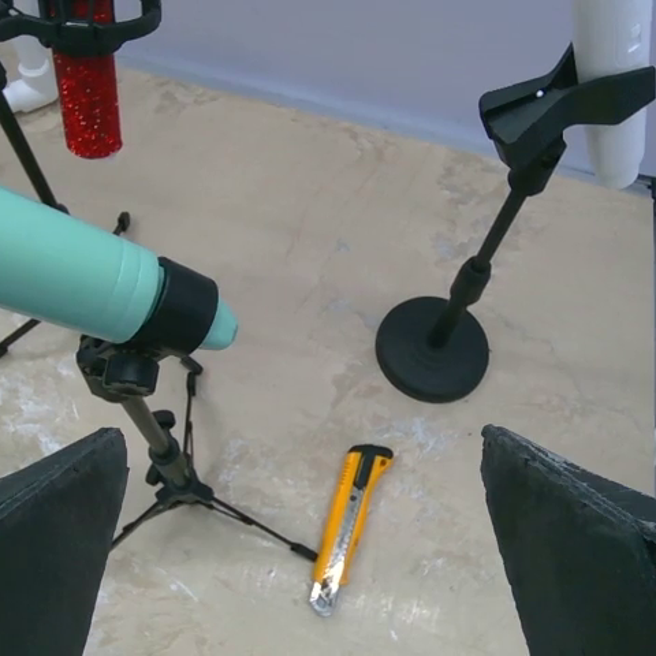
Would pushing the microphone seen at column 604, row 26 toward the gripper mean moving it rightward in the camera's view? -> no
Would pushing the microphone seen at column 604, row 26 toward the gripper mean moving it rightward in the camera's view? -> no
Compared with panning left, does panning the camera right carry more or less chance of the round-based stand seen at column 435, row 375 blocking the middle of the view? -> more
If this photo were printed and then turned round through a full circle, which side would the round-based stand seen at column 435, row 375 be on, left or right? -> right
